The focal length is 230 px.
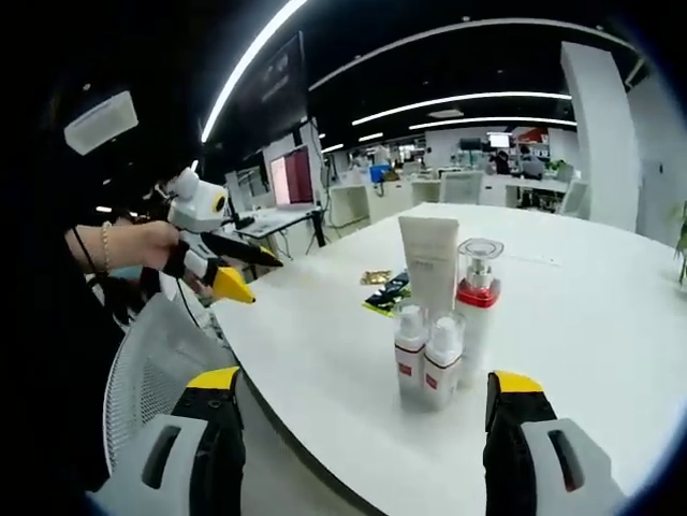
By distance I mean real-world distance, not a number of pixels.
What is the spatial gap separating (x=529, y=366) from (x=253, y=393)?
38.9 cm

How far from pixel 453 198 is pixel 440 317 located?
189.0 centimetres

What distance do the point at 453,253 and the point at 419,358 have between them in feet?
0.333

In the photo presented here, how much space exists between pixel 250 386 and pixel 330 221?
3792mm

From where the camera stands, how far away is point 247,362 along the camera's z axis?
324 millimetres

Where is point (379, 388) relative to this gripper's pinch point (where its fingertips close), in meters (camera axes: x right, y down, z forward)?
(0.015, 0.092, 0.123)

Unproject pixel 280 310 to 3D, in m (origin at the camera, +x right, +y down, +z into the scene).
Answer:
(-0.166, 0.090, 0.465)

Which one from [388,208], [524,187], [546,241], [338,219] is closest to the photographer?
[546,241]

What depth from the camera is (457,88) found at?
123.85 inches

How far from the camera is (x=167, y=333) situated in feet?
0.727

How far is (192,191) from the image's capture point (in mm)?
215

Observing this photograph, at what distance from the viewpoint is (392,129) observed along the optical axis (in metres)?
4.846

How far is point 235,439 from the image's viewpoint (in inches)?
2.24

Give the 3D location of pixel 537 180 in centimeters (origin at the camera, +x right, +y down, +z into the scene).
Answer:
(234.3, -115.4, 210.5)

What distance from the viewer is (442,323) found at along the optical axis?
167 mm

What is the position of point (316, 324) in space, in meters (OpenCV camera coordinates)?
(-0.076, 0.101, 0.399)

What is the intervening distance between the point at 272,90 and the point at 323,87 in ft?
11.942

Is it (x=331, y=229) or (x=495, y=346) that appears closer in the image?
(x=495, y=346)

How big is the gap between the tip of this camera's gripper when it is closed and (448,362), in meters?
0.080

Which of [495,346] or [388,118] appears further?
[388,118]

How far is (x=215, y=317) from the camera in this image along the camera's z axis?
49.4 centimetres

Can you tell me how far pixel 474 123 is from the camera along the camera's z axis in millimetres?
4244

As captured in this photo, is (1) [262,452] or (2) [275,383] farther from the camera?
(2) [275,383]

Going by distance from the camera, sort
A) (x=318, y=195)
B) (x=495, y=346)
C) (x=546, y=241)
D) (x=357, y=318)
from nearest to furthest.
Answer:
(x=495, y=346), (x=357, y=318), (x=546, y=241), (x=318, y=195)

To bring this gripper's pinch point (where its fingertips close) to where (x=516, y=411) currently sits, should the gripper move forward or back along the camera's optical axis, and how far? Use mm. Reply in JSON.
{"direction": "back", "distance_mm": 75}

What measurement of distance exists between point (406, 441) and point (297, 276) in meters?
0.506

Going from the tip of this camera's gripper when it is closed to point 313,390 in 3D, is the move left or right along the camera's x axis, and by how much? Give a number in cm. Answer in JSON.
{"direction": "left", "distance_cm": 6.9}
